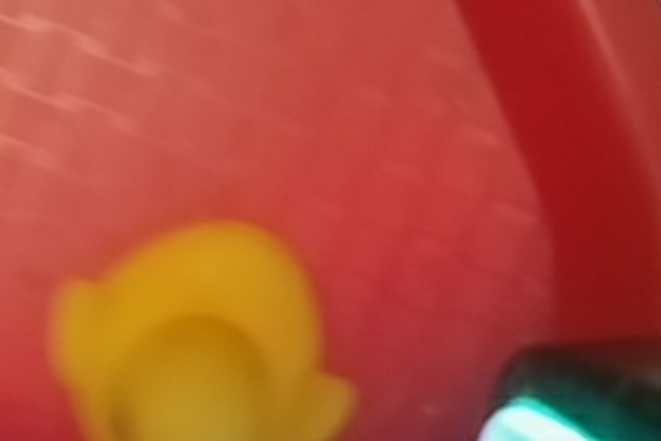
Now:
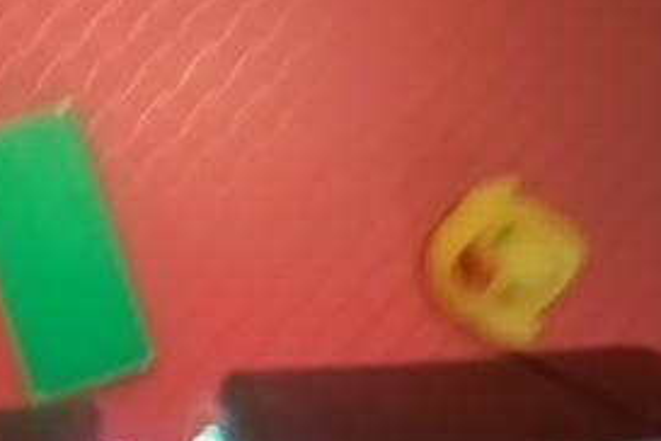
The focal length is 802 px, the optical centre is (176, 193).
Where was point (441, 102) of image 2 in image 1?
out of view
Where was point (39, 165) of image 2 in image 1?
out of view
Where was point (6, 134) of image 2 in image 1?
out of view
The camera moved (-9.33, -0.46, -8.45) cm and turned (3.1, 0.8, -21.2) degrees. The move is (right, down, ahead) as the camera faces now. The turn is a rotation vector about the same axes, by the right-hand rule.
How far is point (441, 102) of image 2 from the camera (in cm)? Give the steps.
In image 1: out of view, so can't triangulate
Depth by eye: about 19.9 cm
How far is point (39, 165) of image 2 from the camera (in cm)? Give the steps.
In image 1: out of view, so can't triangulate
Depth by eye: about 18.1 cm
